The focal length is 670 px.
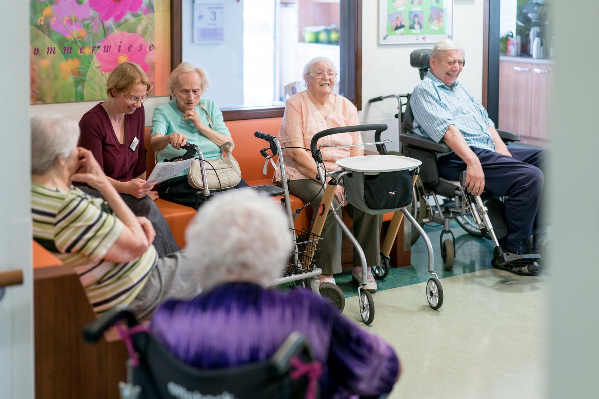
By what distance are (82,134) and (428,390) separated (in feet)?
6.50

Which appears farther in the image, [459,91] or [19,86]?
[459,91]

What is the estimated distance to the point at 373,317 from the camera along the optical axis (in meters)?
3.37

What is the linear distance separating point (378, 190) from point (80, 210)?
175 centimetres

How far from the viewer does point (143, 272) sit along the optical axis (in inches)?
85.0

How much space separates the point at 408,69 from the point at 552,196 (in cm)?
397

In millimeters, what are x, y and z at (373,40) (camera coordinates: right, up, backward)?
(553, 1180, -4992)

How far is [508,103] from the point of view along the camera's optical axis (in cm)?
727

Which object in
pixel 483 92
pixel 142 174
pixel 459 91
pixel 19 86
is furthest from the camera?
pixel 483 92

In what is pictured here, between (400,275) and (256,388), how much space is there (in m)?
2.97

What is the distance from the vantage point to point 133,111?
3.44 meters

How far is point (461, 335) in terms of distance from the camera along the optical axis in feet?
10.8

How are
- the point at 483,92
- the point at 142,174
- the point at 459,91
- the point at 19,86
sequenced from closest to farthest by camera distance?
1. the point at 19,86
2. the point at 142,174
3. the point at 459,91
4. the point at 483,92

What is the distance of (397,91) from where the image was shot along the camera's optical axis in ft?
17.0

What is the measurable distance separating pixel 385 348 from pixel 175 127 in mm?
2601

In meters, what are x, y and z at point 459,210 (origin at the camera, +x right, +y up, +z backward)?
(1.02, -0.07, -4.30)

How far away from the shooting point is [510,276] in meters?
4.08

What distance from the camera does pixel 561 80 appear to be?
135cm

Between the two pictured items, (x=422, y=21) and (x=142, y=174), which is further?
(x=422, y=21)

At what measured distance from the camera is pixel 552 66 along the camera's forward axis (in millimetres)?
1383

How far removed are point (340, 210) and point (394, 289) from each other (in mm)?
560

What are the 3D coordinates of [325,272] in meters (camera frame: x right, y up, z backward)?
(0.15, -0.41, -3.73)

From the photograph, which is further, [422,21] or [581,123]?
[422,21]
